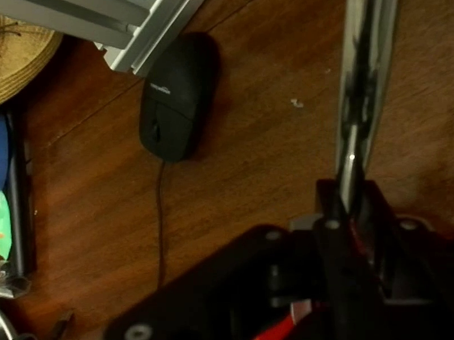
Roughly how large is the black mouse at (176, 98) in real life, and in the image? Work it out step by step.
True span ≈ 10.3 cm
Opposite edges: (161, 158), (194, 33)
Span in the image = √((194 - 161)² + (158 - 33)²) = 129 px
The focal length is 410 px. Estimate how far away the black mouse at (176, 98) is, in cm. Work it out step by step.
Depth = focal length · true span / span in the image = 410 · 10.3 / 129 = 32.7 cm
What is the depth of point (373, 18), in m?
0.12
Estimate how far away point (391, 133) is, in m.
0.27
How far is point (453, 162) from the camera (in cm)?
24.8
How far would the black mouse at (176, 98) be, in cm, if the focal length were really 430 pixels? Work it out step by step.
Depth = focal length · true span / span in the image = 430 · 10.3 / 129 = 34.3 cm
